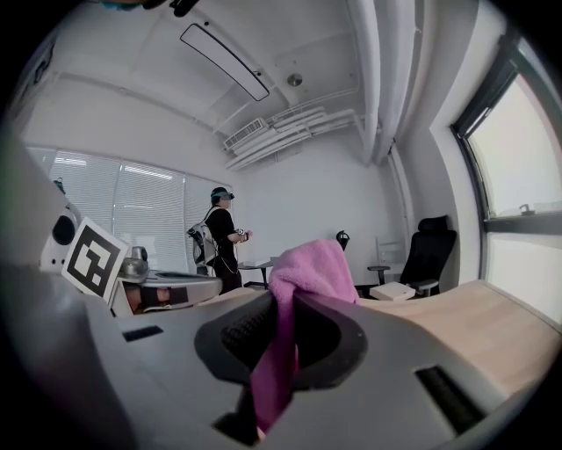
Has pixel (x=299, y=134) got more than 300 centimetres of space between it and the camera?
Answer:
Nope.
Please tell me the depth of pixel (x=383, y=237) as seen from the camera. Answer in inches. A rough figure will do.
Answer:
Along the camera's viewing axis, pixel (x=383, y=237) is 67 inches out.
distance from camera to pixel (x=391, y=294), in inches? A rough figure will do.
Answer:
Looking through the camera, pixel (x=391, y=294) is about 30 inches away.
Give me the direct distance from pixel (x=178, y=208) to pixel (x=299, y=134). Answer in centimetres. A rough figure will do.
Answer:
The distance separating pixel (x=178, y=208) and pixel (x=299, y=134) is roughly 240 centimetres.
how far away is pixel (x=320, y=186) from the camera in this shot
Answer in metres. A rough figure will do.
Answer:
From the viewpoint of this photo, pixel (x=320, y=186) is 2.21 metres away.
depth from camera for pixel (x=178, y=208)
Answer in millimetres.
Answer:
Along the camera's viewing axis, pixel (x=178, y=208) is 1873 millimetres out.
